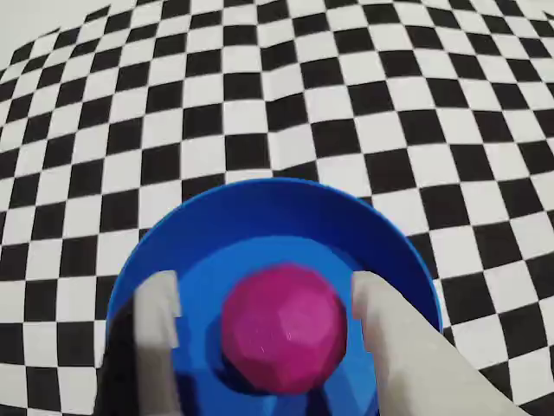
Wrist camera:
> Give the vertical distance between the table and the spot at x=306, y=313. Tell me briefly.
It's 0.051 m up.
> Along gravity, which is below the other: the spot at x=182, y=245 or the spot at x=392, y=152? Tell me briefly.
It's the spot at x=392, y=152.
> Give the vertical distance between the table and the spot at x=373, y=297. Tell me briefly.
Its height is 0.069 m.
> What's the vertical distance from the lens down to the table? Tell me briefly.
It's 0.172 m up.
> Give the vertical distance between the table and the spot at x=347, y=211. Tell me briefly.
It's 0.034 m up.
